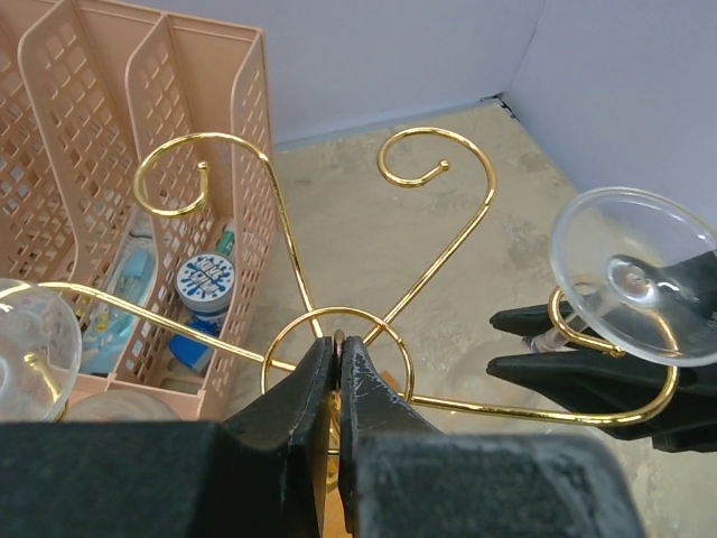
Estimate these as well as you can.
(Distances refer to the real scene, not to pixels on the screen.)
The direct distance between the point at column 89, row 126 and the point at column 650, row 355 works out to 19 inches.
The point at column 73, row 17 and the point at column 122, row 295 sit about 10 inches from each other.
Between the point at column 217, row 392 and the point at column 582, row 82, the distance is 27 inches.
